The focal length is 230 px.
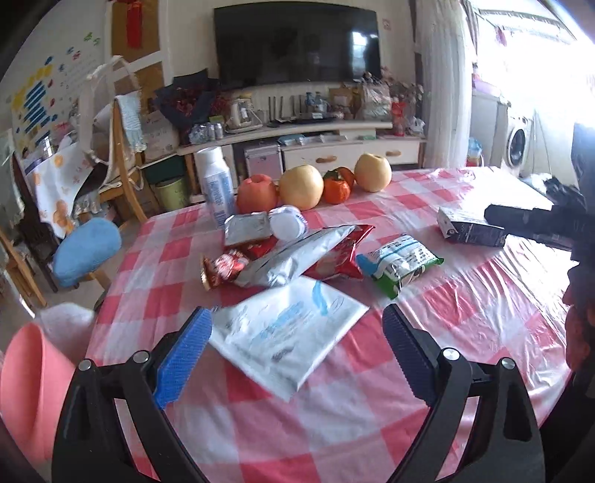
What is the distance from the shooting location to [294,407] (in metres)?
0.151

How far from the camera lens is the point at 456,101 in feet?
3.847

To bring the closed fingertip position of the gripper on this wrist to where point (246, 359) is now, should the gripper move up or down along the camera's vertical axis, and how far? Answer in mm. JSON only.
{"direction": "down", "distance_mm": 40}

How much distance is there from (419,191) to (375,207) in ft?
0.470

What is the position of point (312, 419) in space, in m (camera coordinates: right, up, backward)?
(0.010, -0.136, -0.142)

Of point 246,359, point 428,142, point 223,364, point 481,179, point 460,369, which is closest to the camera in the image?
point 460,369

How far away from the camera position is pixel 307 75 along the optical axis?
4.204ft

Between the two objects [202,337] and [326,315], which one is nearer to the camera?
[202,337]

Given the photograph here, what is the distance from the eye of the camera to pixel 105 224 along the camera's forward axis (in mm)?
503

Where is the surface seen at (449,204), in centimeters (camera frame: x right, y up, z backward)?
(30.8, 8.4, -39.0)

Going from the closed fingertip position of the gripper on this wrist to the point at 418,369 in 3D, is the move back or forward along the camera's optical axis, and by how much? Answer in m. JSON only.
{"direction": "back", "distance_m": 0.061}

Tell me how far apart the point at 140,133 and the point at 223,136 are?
54.5 cm

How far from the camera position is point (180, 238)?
365 mm

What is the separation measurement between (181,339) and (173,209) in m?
1.573

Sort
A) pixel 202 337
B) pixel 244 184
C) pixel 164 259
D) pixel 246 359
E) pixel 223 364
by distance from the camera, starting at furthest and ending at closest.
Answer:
pixel 244 184 > pixel 164 259 > pixel 223 364 > pixel 246 359 > pixel 202 337

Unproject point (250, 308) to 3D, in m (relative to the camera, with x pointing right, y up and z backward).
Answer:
(-0.039, -0.050, -0.175)

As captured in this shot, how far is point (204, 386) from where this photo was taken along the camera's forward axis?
166 millimetres

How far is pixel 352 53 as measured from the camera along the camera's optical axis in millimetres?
1213

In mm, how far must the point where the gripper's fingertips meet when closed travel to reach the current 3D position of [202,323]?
56

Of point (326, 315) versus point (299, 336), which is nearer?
point (299, 336)

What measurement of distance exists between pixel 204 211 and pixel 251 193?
0.458ft

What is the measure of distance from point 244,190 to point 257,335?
264mm

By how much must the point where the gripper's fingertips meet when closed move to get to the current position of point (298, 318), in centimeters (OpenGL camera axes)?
(-0.1, -2.6, -5.3)

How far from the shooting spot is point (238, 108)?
116.1cm

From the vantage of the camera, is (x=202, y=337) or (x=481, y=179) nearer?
(x=202, y=337)

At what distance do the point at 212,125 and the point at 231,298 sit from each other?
49.02 inches

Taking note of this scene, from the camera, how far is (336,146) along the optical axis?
138.8 cm
